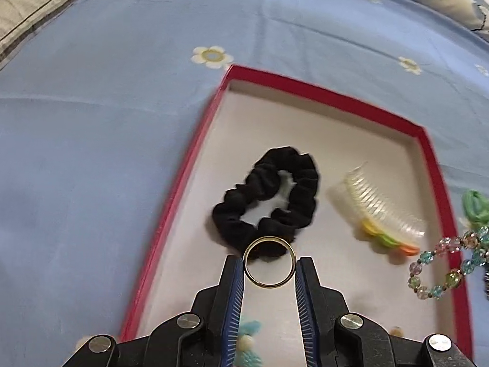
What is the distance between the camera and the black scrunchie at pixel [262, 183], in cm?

19.7cm.

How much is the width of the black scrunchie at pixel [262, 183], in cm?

4.8cm.

